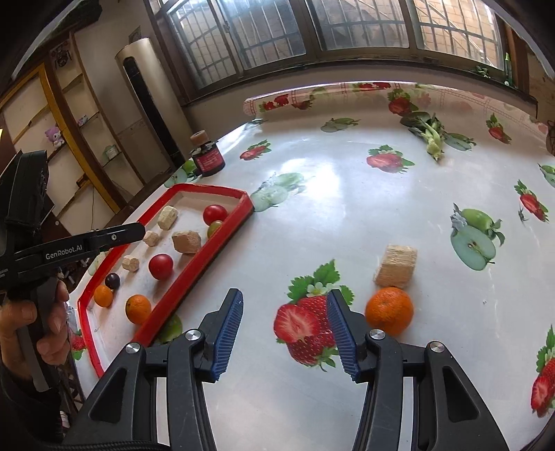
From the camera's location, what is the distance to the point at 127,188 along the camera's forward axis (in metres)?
1.658

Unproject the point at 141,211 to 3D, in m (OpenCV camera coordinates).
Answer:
(-0.295, -0.056, 0.371)

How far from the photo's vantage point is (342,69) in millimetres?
912

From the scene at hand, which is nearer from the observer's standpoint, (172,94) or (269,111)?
(269,111)

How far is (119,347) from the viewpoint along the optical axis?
186 mm

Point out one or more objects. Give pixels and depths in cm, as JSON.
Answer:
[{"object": "pale crumbly block", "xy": [395, 266], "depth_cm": 14.5}, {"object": "loose orange", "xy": [389, 309], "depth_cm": 12.5}, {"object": "dark plum", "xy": [112, 280], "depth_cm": 25.1}]

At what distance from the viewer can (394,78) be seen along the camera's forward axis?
796mm

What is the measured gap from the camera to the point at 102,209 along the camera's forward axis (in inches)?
59.96

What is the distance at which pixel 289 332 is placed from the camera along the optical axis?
16.4 centimetres

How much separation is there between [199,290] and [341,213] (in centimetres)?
18.1

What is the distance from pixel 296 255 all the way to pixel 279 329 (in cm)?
7.8

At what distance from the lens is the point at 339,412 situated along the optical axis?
0.360 feet

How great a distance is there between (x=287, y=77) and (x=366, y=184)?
1.312 meters

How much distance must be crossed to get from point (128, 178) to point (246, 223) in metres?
2.083

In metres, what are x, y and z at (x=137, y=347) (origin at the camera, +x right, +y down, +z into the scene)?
(-0.057, 0.042, 0.061)

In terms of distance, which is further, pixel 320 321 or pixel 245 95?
pixel 245 95

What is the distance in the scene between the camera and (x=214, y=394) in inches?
5.44

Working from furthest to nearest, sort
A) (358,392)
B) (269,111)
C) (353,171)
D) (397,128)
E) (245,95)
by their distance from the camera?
(245,95) → (269,111) → (397,128) → (353,171) → (358,392)
